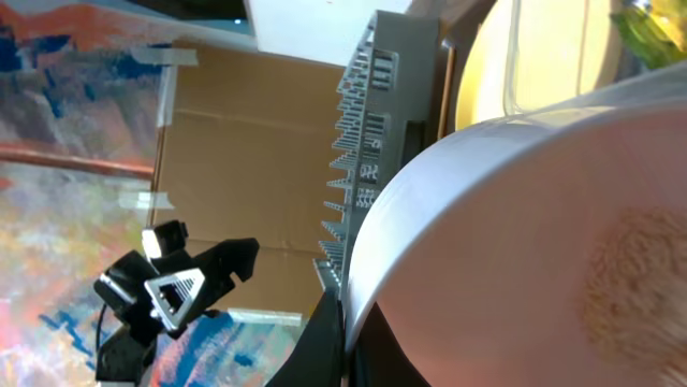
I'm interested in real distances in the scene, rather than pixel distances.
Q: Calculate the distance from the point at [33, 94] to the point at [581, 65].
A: The point at [33, 94] and the point at [581, 65] are 136.3 cm apart.
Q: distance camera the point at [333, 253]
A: Measured from the camera, the point at [333, 253] is 79.9 cm away.
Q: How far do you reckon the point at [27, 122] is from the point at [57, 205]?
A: Measured in 3D, the distance from the point at [27, 122] to the point at [57, 205] is 26.3 cm.
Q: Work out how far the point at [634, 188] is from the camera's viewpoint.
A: Measured from the camera, the point at [634, 188] is 10.6 cm away.
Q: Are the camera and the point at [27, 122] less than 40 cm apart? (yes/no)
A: no
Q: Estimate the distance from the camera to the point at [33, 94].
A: Relative to the camera, the point at [33, 94] sits at a depth of 103.5 cm.
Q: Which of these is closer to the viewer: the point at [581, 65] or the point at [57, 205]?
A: Comparing the point at [581, 65] and the point at [57, 205], the smaller distance from the camera belongs to the point at [581, 65].
